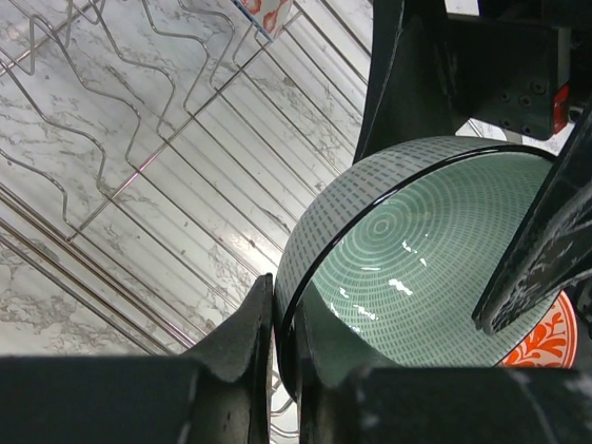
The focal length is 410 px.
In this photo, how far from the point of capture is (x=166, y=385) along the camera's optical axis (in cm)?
3.2

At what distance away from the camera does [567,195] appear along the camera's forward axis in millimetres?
109

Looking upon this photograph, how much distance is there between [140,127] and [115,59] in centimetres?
5.7

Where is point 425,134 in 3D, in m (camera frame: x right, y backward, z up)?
(0.056, -0.180, 0.038)

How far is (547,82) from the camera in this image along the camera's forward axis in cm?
15.3

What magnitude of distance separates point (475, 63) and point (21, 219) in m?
0.305

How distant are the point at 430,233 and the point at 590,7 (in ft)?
0.298

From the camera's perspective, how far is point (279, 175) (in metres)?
0.377

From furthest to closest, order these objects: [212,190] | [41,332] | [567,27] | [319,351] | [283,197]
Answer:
[283,197], [212,190], [41,332], [567,27], [319,351]

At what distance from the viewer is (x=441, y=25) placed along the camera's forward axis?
16.0 cm

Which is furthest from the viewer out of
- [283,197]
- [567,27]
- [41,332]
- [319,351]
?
[283,197]

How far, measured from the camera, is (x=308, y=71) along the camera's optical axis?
0.398 meters

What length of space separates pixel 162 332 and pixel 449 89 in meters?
0.268

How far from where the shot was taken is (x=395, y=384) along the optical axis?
33 millimetres

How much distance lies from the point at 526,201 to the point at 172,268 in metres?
0.263

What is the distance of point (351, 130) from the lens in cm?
41.1

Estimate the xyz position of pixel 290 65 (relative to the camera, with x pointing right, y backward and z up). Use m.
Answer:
(-0.006, -0.391, 0.147)

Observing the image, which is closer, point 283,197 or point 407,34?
point 407,34

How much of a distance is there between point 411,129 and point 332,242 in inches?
3.50

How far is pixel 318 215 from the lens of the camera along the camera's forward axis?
124 mm

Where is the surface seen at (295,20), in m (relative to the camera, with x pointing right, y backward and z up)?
(-0.001, -0.397, 0.193)

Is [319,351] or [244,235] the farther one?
[244,235]

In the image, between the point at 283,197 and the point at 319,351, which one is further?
the point at 283,197
